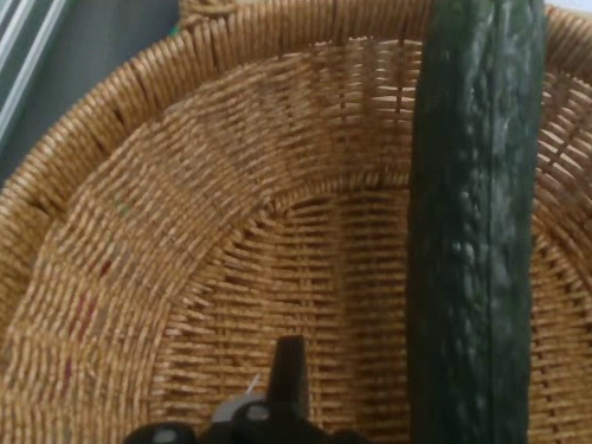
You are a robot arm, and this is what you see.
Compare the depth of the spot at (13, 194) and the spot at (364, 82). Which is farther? spot at (364, 82)
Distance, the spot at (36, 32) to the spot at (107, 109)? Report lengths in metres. 0.130
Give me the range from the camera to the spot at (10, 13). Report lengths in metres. 0.338
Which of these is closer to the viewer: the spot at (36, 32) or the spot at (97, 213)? spot at (97, 213)
